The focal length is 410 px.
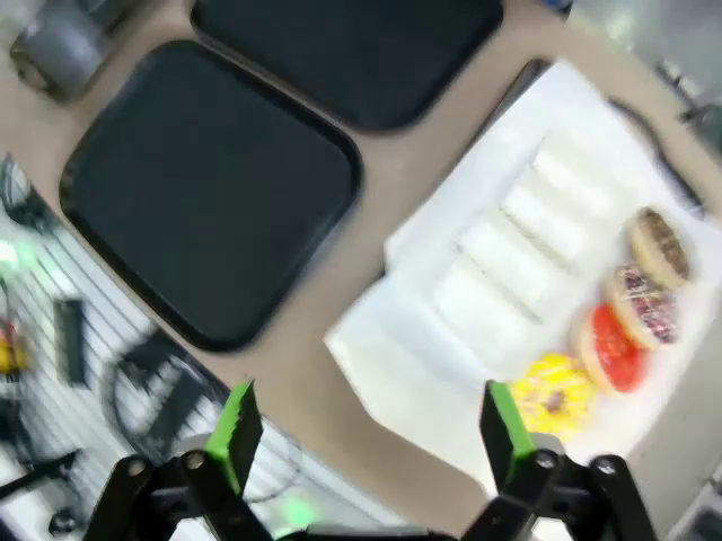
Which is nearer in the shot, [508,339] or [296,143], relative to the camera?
[508,339]

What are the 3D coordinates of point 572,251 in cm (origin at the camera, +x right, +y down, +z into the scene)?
(20.5, -2.6, 36.1)

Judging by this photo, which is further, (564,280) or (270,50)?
(270,50)

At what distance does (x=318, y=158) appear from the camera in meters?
0.411

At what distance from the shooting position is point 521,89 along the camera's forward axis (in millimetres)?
401

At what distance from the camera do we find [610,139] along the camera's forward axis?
1.275 feet

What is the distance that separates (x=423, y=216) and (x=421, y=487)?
275 mm

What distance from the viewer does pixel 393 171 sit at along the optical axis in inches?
16.18

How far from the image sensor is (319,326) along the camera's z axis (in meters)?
0.404

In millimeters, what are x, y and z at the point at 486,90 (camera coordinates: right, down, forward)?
(141, -212, 413)

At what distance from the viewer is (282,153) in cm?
41.2

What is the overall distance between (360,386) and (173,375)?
0.343 m

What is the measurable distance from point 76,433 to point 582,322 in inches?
30.90

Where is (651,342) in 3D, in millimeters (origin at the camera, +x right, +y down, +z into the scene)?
(273, 60, 313)

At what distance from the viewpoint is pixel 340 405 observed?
0.397m

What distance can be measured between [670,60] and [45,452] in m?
2.259

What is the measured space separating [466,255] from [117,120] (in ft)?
1.445

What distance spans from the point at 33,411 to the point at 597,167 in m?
0.978

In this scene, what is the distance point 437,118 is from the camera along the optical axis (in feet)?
1.353

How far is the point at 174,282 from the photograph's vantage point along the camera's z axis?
0.410 metres

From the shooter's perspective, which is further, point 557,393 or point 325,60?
point 325,60
